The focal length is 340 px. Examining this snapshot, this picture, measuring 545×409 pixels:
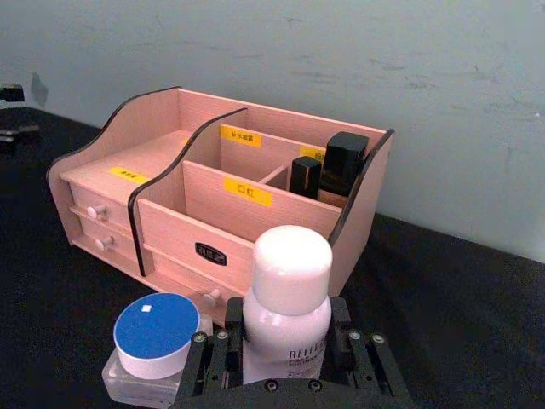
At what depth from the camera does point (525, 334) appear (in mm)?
290

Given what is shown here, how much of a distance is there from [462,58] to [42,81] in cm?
79.8

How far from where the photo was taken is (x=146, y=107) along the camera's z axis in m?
0.39

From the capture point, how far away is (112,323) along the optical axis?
0.28 m

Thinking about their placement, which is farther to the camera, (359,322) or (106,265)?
(106,265)

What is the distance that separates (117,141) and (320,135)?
0.738 feet

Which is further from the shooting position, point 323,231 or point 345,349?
point 323,231

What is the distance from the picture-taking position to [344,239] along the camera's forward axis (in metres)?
0.26

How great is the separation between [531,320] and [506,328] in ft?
0.10

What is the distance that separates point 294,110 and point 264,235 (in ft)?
1.16

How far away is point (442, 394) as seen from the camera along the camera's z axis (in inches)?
9.51

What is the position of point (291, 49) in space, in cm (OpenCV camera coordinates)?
(2.8, -19.9, 42.8)

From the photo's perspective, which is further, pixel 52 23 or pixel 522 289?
pixel 52 23

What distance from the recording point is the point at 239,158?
14.01 inches

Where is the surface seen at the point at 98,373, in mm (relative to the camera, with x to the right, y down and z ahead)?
(-126, 124, 245)

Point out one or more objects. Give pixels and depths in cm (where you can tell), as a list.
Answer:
- tiered storage box [212,227]
- white bottle [285,314]: 13.8 cm
- blue lid [153,329]: 21.4 cm

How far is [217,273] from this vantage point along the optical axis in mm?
267

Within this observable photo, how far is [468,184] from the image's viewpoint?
0.40m
